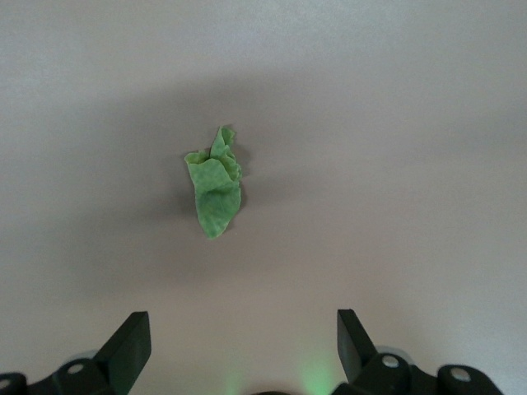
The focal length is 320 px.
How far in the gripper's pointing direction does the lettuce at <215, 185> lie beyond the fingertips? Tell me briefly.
Roughly 0.218m.

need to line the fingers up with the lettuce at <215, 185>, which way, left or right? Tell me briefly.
From what I can see, left.

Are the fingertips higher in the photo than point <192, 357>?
Yes.

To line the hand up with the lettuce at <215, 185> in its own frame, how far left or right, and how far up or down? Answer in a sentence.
It's 0.046m left and 0.050m up in the gripper's frame.

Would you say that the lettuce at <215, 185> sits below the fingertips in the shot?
No.

